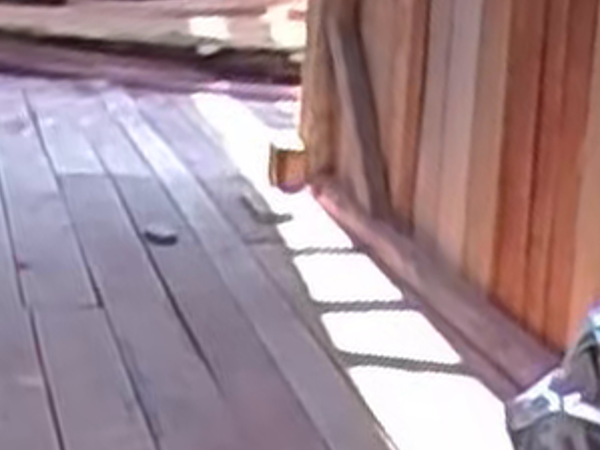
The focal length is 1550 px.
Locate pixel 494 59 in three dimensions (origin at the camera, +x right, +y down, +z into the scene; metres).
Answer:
(0.247, -0.210, 1.954)

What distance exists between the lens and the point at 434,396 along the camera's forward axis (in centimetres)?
173.9

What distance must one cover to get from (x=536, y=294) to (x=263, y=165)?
84.2cm

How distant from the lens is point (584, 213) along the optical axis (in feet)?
5.559

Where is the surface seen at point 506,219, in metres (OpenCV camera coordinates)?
(0.262, -0.007, 1.949)

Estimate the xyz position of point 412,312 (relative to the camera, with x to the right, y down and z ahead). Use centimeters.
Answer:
(14.3, 11.1, 195.8)

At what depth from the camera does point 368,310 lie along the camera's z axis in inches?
79.18

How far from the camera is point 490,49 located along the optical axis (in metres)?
1.947

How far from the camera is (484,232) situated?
2.050 metres

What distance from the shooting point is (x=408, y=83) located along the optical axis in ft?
7.116

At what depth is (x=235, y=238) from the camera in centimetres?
232.6

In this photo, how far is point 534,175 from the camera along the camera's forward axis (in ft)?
5.993

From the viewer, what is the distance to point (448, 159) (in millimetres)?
2101
